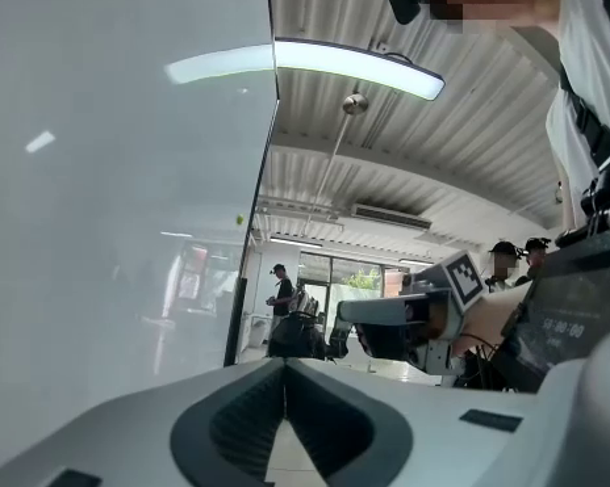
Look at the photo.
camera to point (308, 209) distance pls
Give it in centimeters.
Approximately 381.9 cm.
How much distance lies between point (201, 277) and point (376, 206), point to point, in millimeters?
They're about 3800 mm apart.
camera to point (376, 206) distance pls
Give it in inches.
Looks like 144.0 in.
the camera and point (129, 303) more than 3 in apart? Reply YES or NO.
YES.
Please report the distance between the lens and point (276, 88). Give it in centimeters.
The camera is 53.6 cm from point (276, 88).
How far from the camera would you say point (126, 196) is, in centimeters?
I'd estimate 10.8 cm.
